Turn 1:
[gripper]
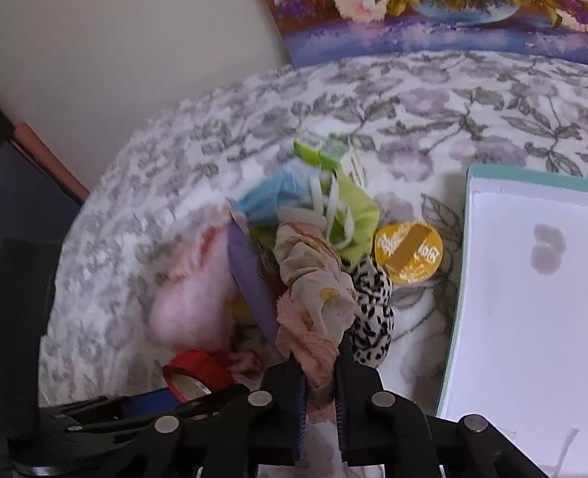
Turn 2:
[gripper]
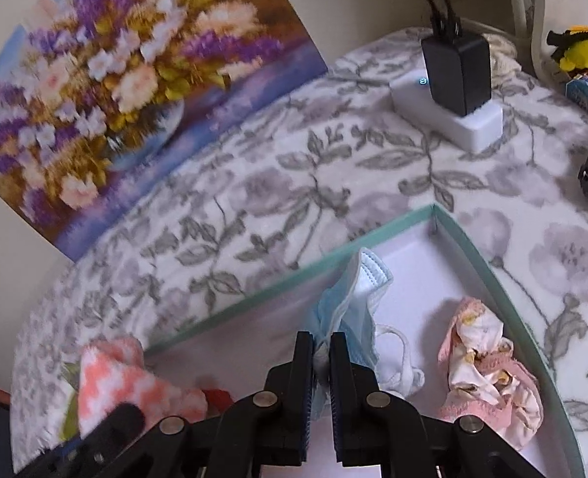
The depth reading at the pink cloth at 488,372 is 11.7 centimeters.
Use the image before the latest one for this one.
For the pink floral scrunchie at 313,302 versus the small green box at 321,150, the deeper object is the small green box.
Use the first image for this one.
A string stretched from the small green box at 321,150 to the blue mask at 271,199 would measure 8.8 centimeters.
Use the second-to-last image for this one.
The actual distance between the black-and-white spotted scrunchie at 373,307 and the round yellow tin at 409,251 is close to 5.9 centimeters.
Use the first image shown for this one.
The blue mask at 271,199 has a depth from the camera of 19.7 centimeters.
